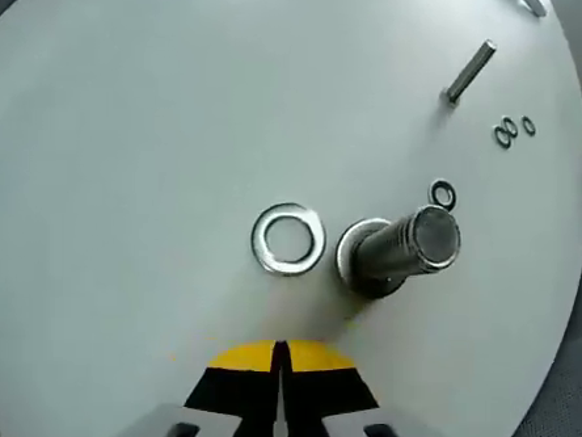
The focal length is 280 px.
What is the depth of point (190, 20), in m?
0.18
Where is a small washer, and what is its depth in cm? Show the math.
Pixel: (287, 210)
Endpoints: (252, 239), (325, 239)
Size in the image = 325 − 252 = 73 px
True size ≈ 3.6 cm
Depth = focal length × true size / size in the image = 280 × 3.6 / 73 = 13.8 cm
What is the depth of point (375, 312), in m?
0.13
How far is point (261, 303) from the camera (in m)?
0.13
